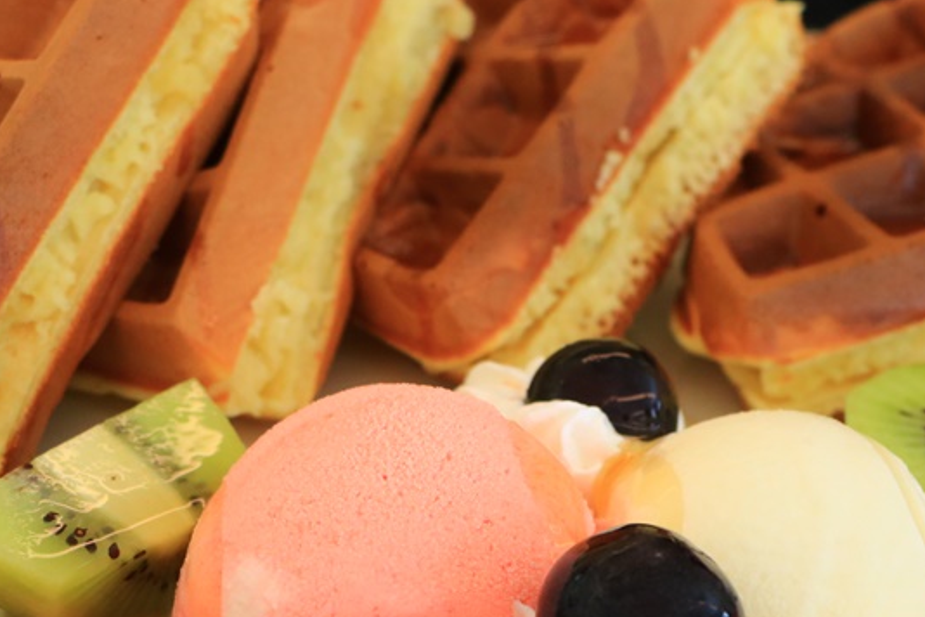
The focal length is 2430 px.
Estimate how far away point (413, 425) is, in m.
0.334
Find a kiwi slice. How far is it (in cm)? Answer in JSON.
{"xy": [92, 520], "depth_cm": 33.6}
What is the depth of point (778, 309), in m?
0.395
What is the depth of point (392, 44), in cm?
42.9
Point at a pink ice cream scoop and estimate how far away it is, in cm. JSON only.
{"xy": [376, 527], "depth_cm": 32.0}
